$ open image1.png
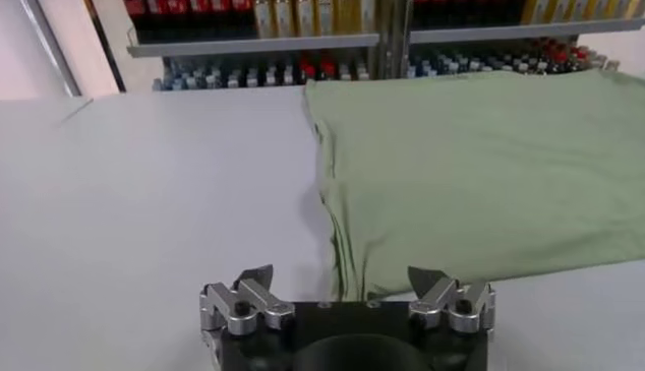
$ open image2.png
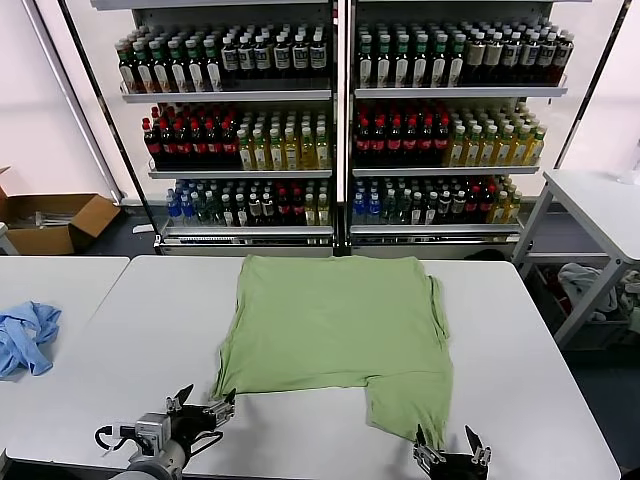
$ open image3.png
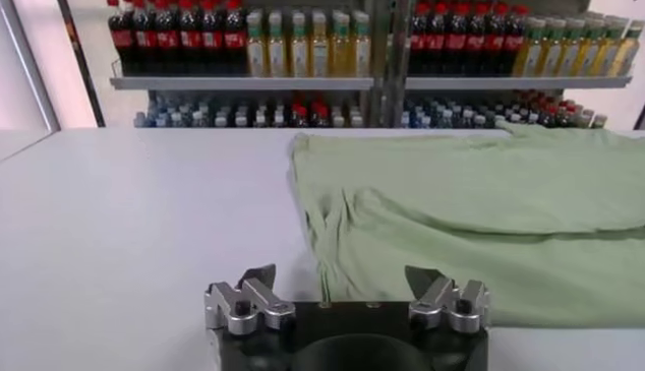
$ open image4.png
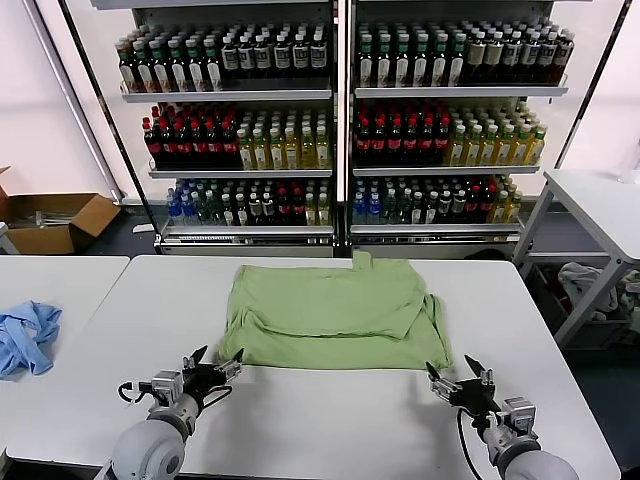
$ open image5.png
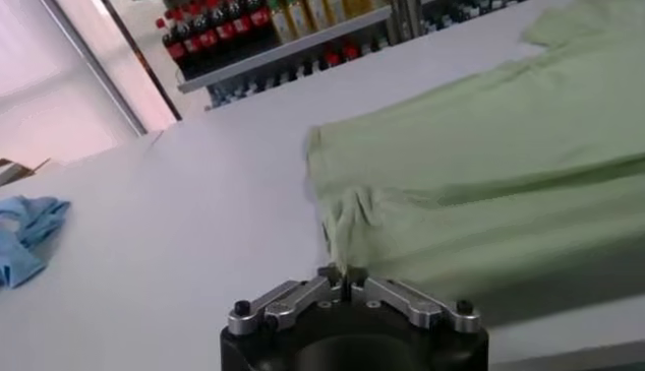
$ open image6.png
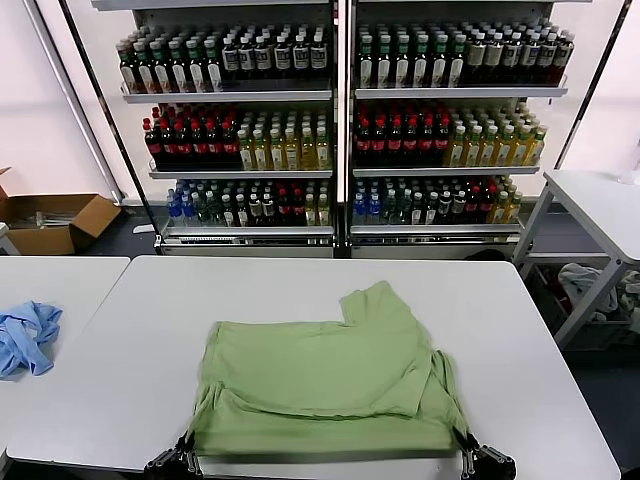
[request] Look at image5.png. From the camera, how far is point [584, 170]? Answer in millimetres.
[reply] I'd estimate 266 mm.
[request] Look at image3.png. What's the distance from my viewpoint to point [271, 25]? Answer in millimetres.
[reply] Roughly 1089 mm.
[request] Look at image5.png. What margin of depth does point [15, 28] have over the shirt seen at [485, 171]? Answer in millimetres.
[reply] 1490 mm, approximately.
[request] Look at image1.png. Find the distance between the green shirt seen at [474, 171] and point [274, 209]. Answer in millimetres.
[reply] Around 218 mm, point to point.
